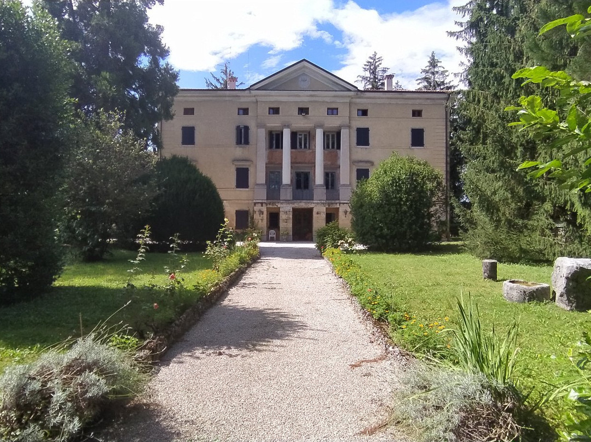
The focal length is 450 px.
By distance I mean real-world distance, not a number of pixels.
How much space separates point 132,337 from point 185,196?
47.2 feet

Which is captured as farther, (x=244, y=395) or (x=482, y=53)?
(x=482, y=53)

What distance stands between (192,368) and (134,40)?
74.2 ft

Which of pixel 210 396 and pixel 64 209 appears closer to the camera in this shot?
pixel 210 396

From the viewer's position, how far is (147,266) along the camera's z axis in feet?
46.2

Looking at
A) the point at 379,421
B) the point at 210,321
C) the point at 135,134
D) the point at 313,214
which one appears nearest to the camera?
the point at 379,421

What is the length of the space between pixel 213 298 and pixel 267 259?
892cm

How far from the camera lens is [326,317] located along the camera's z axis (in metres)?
7.84

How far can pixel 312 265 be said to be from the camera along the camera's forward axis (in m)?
15.9

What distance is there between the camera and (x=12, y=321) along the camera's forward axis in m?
6.73

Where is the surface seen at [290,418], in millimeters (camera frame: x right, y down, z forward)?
(-41, 1738, 3910)

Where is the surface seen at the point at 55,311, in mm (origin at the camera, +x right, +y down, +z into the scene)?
(-3944, 1489, 7316)

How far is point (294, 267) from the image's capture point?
15258mm

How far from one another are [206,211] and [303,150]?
14901 millimetres

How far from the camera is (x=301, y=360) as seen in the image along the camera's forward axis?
18.0 ft

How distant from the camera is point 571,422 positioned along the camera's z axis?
2289 mm

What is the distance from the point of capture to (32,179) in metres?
7.55

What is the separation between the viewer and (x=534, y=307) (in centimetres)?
816

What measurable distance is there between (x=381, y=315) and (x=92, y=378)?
4612mm

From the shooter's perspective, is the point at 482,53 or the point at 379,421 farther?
the point at 482,53

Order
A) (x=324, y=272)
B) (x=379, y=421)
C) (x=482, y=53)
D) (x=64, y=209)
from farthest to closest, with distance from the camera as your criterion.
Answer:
(x=482, y=53) > (x=324, y=272) > (x=64, y=209) > (x=379, y=421)

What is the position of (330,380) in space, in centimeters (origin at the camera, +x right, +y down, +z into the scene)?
(38, 173, 482)

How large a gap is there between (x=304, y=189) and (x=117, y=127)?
60.3 feet
